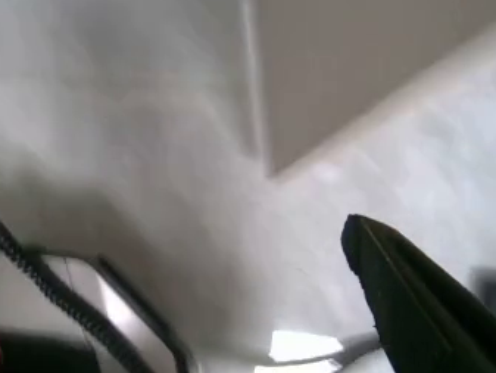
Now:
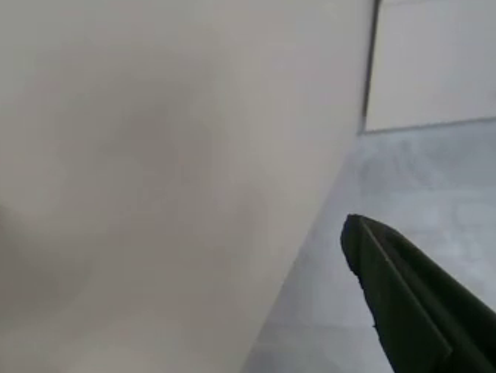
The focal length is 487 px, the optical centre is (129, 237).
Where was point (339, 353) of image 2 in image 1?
[200, 98]
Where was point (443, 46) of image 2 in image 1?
out of view
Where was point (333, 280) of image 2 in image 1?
[201, 35]
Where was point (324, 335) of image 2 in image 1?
[190, 83]
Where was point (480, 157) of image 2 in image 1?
out of view
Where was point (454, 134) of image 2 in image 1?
out of view
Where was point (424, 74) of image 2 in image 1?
out of view
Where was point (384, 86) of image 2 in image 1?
out of view
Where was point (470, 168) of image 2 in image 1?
out of view
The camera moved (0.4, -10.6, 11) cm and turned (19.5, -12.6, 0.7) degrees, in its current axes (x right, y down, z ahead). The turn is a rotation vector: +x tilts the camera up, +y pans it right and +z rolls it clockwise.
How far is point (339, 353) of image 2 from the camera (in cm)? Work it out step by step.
Match in image 1: (200, 98)
Lens distortion: small
Without the rotation = (200, 98) rotated by (-19.5, 12.6, -0.7) degrees = (310, 264)
Disparity in y = 264 - 353 = -89 px
Pixels from centre = 264 - 237 = 27 px
Depth = (focal length * move down - pixels from centre * move ahead) / disparity = (487 * (-10.6) - 27 * 11) / (-89) = (-5162.2 - 297) / (-89) = -5459.2 / (-89) = 61.3 cm
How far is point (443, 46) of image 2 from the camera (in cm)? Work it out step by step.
Match in image 1: out of view, so can't triangulate
Depth by eye ≈ 41.7 cm
